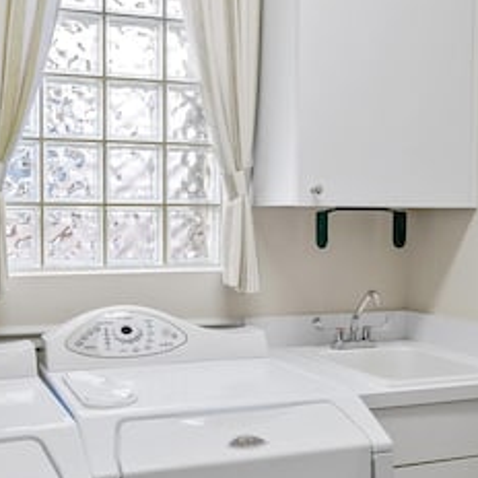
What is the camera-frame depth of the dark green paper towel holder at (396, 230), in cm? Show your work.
Opposite edges: (314, 228), (407, 228)
Actual size across the line of sight: about 33.7 cm
Size in pixels = 407 - 314 = 93 px
Focal length: about 680 px
Distance = focal length * actual size / size in pixels = 680 * 33.7 / 93 = 246.4 cm
